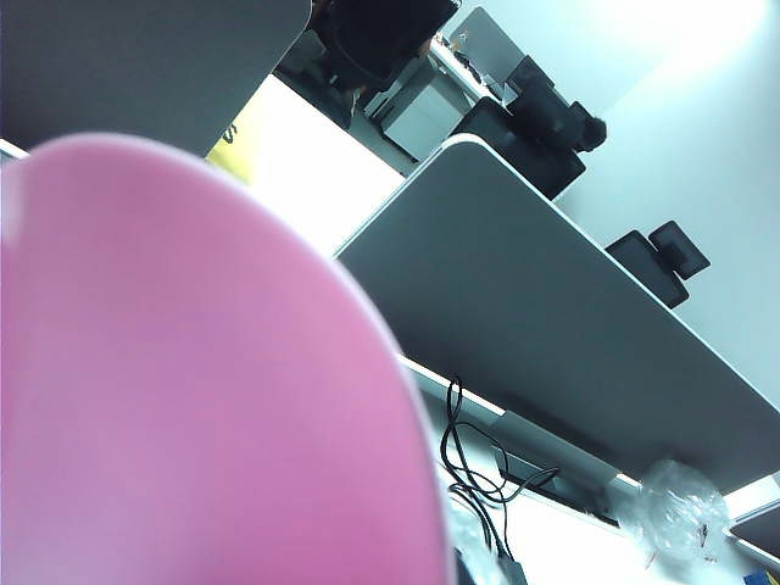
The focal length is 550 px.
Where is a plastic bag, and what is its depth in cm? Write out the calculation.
Pixel: (678, 514)
Edges: (649, 557), (709, 481)
Size in pixels = sqrt((709 - 649)^2 + (557 - 481)^2) = 97 px
True size ≈ 20.6 cm
Distance from the camera = focal length * true size / size in pixels = 550 * 20.6 / 97 = 116.8 cm
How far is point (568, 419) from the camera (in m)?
1.017
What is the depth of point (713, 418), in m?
1.068
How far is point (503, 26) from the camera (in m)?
3.955
